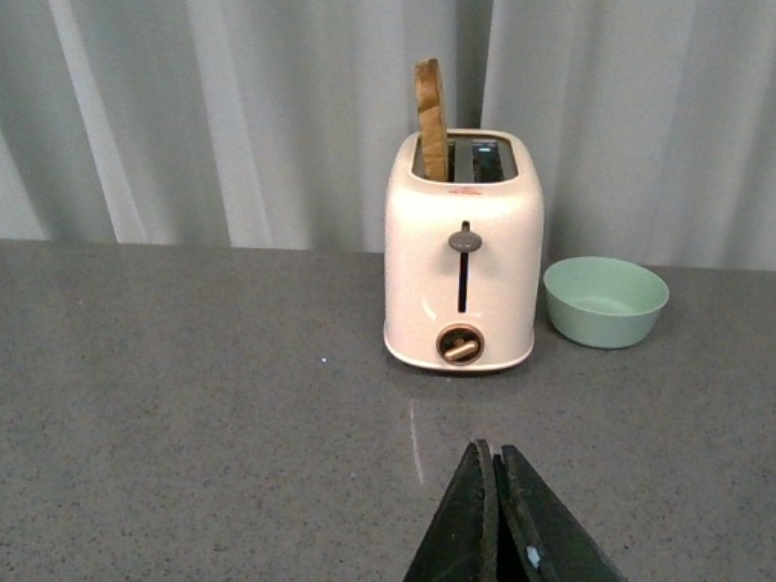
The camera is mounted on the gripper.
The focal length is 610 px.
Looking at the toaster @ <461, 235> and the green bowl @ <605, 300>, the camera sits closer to the toaster.
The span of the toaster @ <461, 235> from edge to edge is 12.3 centimeters.
